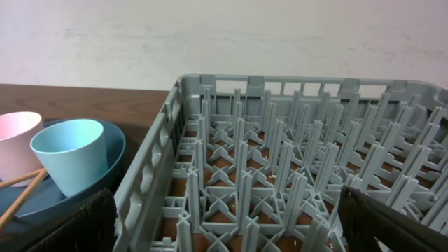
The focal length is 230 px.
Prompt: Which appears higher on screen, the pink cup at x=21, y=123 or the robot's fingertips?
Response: The pink cup at x=21, y=123

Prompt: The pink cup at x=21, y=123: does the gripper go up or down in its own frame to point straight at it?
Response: Down

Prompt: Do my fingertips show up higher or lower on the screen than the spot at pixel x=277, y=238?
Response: Higher

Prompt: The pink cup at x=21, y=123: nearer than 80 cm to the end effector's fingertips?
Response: Yep

